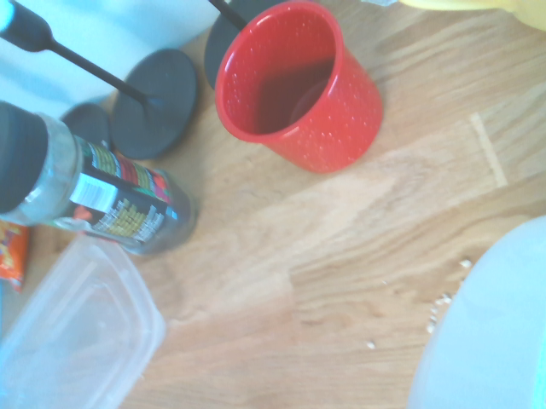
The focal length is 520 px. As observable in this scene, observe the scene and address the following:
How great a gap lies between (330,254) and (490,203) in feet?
0.320

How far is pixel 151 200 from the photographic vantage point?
36.3 centimetres

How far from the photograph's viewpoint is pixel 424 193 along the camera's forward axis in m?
0.301

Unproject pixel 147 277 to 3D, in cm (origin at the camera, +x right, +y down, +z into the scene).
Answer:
(-10.0, 6.0, 40.5)

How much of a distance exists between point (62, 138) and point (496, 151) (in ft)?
0.815

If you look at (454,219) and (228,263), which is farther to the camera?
(228,263)

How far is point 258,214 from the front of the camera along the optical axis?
363mm

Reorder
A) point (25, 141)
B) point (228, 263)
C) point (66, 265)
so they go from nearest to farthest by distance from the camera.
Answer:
point (25, 141), point (228, 263), point (66, 265)

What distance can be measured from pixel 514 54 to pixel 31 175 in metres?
0.279

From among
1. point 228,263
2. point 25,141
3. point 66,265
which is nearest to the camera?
point 25,141

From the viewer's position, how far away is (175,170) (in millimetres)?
422

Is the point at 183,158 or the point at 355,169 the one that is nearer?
the point at 355,169

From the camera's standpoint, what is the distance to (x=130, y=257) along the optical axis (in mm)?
420

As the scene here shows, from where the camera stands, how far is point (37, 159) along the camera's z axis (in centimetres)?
29.1

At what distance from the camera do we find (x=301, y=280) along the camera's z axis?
0.330m

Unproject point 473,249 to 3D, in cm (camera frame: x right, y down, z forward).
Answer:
(10.6, 2.6, 27.9)

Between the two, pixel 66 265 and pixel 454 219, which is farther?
pixel 66 265

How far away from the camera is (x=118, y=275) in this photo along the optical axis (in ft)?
1.374

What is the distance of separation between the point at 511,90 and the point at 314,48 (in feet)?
0.380

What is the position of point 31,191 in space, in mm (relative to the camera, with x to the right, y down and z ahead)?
(-137, -5, 294)

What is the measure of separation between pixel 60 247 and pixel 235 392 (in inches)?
9.50

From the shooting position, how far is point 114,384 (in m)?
0.395
